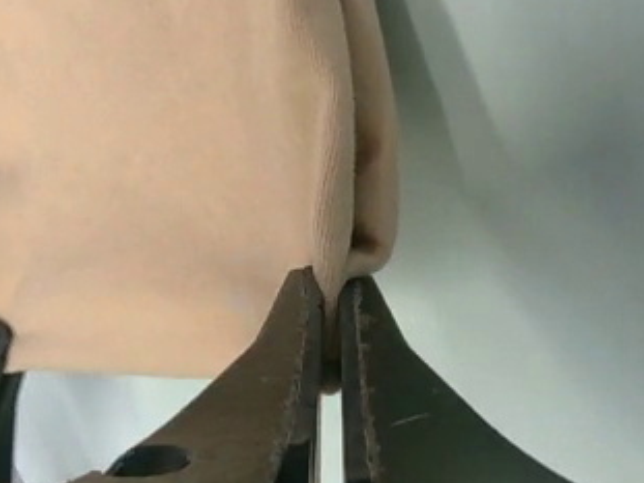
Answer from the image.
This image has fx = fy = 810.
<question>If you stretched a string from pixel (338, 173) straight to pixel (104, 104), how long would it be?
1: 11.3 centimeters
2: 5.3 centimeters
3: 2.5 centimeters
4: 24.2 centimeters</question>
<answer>1: 11.3 centimeters</answer>
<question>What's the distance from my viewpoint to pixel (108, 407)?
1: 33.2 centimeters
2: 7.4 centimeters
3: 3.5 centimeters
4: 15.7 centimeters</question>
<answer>1: 33.2 centimeters</answer>
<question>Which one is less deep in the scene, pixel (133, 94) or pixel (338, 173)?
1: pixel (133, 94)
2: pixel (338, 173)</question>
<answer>2: pixel (338, 173)</answer>
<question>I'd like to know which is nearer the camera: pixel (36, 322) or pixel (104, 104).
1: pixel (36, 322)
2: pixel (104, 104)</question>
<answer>2: pixel (104, 104)</answer>
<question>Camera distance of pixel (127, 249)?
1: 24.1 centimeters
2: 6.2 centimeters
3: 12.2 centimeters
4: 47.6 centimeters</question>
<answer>1: 24.1 centimeters</answer>
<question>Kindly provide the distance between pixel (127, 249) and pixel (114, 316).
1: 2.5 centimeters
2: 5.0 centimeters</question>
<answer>1: 2.5 centimeters</answer>
